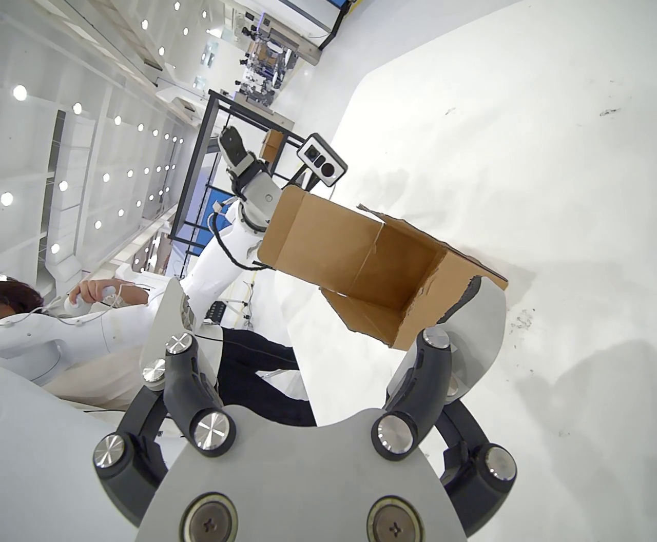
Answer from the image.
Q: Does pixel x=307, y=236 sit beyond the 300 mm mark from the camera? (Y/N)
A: N
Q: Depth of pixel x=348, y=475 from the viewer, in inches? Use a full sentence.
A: The distance from the camera to pixel x=348, y=475 is 1.9 in.
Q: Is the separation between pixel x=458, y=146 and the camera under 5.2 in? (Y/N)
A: N
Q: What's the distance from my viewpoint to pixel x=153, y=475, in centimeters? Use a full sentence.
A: The distance between the lens and pixel x=153, y=475 is 6.1 cm.
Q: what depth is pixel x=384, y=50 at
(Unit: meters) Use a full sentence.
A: The distance from the camera to pixel x=384, y=50 is 1.896 m.
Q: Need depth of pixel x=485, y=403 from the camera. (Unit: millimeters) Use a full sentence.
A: In this image, the depth of pixel x=485, y=403 is roughly 178 mm.
